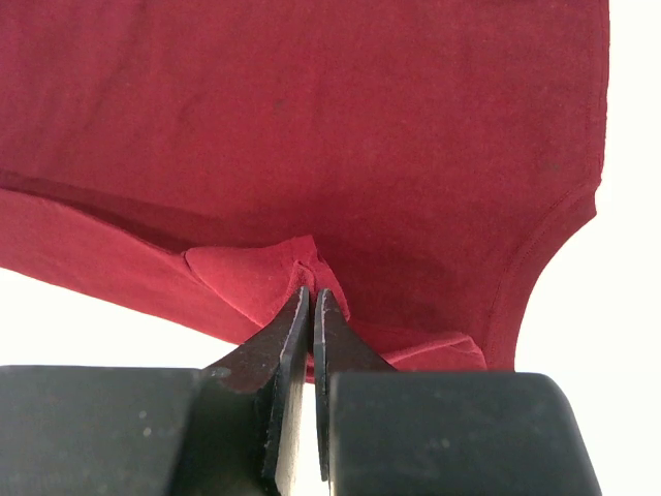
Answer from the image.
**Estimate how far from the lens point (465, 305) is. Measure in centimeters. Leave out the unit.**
31.2

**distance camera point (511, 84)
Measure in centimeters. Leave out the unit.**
27.7

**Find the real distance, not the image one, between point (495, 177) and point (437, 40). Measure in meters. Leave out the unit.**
0.106

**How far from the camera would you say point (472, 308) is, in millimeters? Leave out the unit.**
311

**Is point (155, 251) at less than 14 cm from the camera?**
No

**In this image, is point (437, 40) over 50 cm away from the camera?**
No

